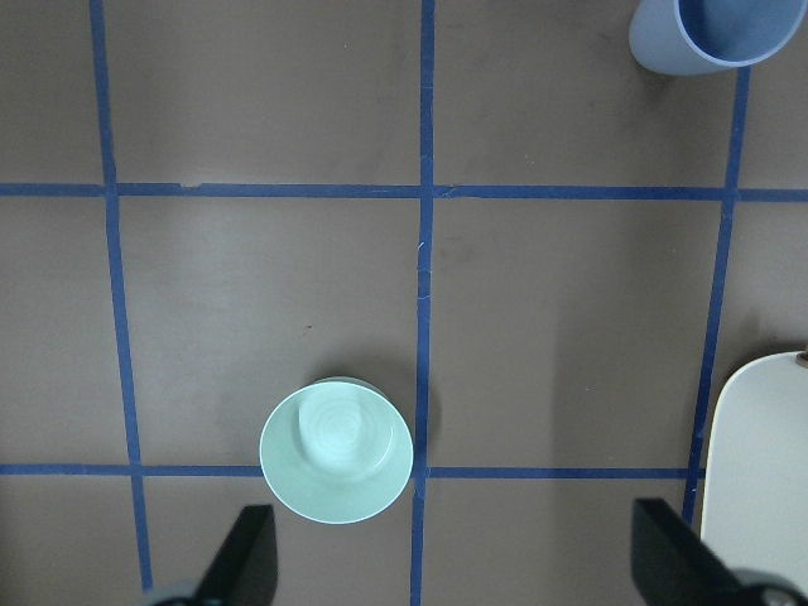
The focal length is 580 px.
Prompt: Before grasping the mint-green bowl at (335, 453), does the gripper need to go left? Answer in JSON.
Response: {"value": true}

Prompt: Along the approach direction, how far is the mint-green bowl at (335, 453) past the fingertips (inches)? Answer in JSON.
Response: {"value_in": 13.0}

